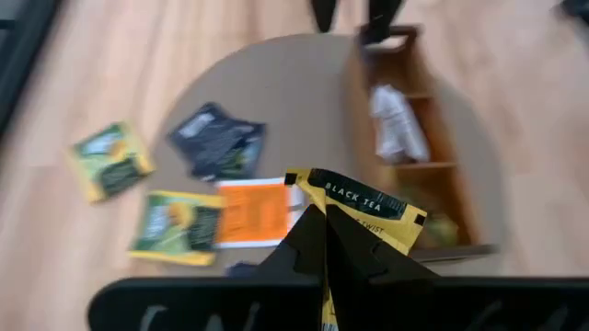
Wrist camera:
| the packet @ <180, 214> width across | 7.0 cm. |
| the packet @ <180, 214> observed depth | 28.1 cm. |
